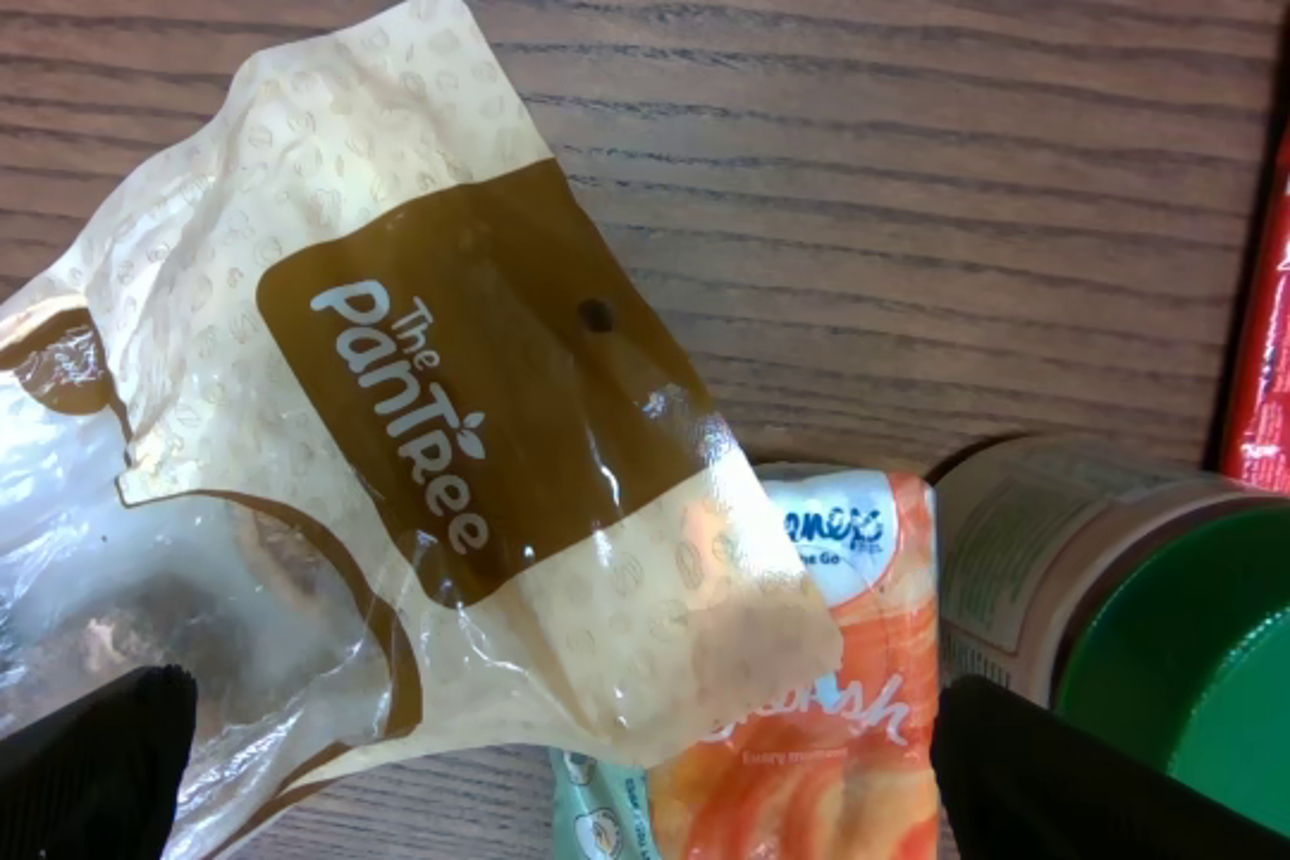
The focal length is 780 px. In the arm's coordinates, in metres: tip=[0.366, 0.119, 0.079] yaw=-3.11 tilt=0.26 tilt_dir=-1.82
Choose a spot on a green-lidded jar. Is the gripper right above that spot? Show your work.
Green-lidded jar: at (1138, 586)
Going straight down, the gripper lands at: (548, 579)
Error right in the picture ≈ 0.087 m
Error up in the picture ≈ 0.007 m
Picture right, in the arm's axes = (cos(yaw), sin(yaw)) = (cos(-3.11), sin(-3.11)) = (-1.000, -0.032)
Picture up, in the arm's axes = (-sin(yaw), cos(yaw)) = (0.032, -1.000)
Move = error right · picture right + error up · picture up = 0.087 · (-1.000, -0.032) + 0.007 · (0.032, -1.000) = (-0.087, -0.010) m
New position = tip + move = (0.366, 0.119) + (-0.087, -0.010) = (0.279, 0.109) m
Length of the move = √((-0.087)² + (-0.010)²) = 0.088 m
Lined up (within 0.02 m)? 0.088 ≥ 0.02, so no
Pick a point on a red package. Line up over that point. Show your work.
Red package: at (1281, 445)
Going straight down, the gripper lands at: (548, 579)
Error right in the picture ≈ 0.166 m
Error up in the picture ≈ 0.018 m
Picture right, in the arm's axes = (cos(yaw), sin(yaw)) = (cos(-3.11), sin(-3.11)) = (-1.000, -0.032)
Picture up, in the arm's axes = (-sin(yaw), cos(yaw)) = (0.032, -1.000)
Move = error right · picture right + error up · picture up = 0.166 · (-1.000, -0.032) + 0.018 · (0.032, -1.000) = (-0.165, -0.023) m
New position = tip + move = (0.366, 0.119) + (-0.165, -0.023) = (0.201, 0.096) m
Length of the move = √((-0.165)² + (-0.023)²) = 0.167 m
Lined up before moving (within 0.02 m)? 0.167 ≥ 0.02, so no
